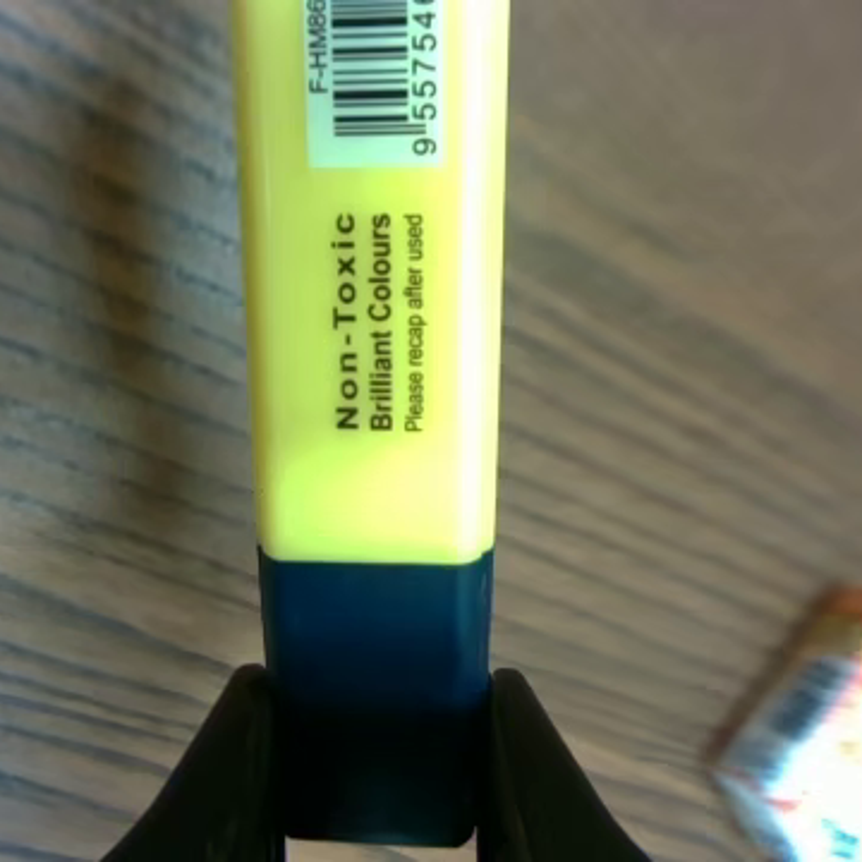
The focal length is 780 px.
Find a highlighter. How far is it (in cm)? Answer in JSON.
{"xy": [369, 75], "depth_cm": 6.5}
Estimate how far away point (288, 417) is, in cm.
7.3
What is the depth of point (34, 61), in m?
0.116
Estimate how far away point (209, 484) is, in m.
0.139
